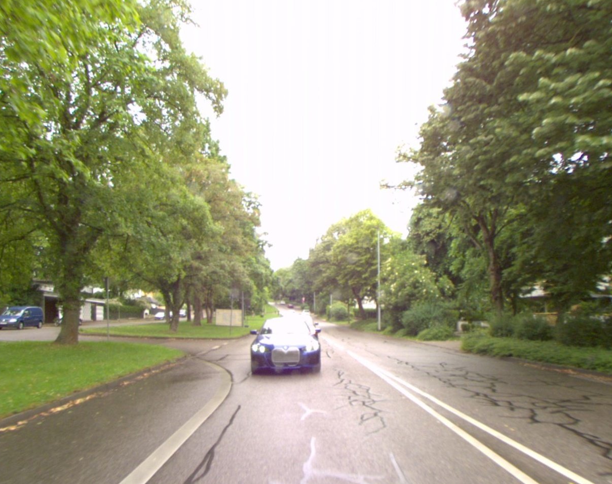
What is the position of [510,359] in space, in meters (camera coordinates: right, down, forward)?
(6.92, 3.99, 15.38)

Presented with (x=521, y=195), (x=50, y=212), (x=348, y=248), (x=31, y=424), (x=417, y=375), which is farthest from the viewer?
(x=348, y=248)

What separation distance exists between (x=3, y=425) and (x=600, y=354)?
561 inches

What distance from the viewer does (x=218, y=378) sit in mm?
11590

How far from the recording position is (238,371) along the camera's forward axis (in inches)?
523

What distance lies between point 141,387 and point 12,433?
432cm

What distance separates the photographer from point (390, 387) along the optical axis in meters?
9.73

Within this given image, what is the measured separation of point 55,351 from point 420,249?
28.6 meters

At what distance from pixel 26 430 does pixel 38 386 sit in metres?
2.81

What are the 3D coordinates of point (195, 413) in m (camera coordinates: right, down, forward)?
(-1.93, 2.96, 7.61)

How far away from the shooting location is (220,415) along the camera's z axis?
745 cm

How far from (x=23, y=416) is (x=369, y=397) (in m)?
6.07

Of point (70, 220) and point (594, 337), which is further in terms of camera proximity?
point (70, 220)

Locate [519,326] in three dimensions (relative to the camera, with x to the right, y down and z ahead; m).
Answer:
(7.74, 3.09, 16.74)

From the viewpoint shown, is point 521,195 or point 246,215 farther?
point 246,215

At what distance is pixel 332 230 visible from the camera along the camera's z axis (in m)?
51.1

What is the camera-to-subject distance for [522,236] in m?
25.4

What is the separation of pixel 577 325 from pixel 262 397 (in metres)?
10.2

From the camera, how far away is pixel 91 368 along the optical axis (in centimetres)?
1249

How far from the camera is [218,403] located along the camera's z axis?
8.27 m

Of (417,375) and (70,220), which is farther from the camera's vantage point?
(70,220)

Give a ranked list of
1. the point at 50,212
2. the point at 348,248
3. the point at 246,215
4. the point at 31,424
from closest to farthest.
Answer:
the point at 31,424 → the point at 50,212 → the point at 246,215 → the point at 348,248

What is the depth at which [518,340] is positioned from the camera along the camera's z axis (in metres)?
16.4
